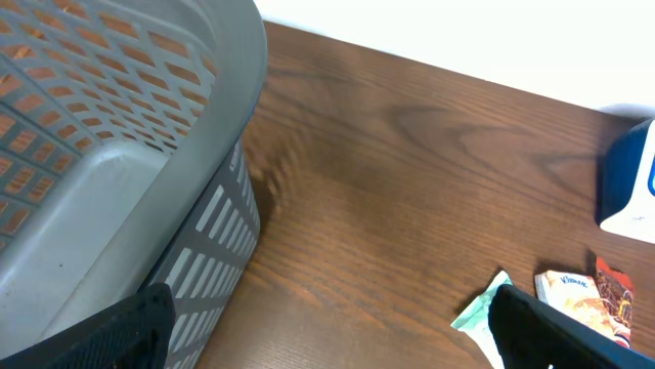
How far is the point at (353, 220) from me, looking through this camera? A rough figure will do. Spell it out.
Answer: Thirty-nine centimetres.
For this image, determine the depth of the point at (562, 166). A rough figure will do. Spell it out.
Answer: Forty-one centimetres.
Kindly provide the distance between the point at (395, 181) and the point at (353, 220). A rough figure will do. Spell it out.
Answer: Seven centimetres.
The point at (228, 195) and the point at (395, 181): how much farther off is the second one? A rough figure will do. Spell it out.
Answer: Twenty centimetres.
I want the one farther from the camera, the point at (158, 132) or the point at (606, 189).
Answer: The point at (606, 189).
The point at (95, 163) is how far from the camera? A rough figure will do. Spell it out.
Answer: Thirty-eight centimetres.
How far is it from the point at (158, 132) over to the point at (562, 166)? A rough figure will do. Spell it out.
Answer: Forty-eight centimetres.
